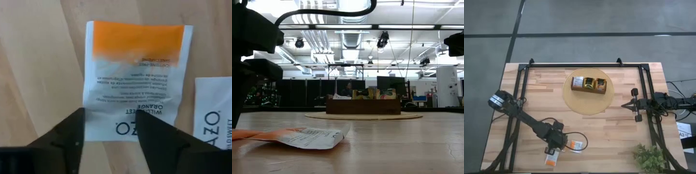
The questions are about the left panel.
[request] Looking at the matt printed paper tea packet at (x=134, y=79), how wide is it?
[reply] approx. 7 centimeters
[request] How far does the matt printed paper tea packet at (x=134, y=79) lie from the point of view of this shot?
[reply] approx. 10 centimeters
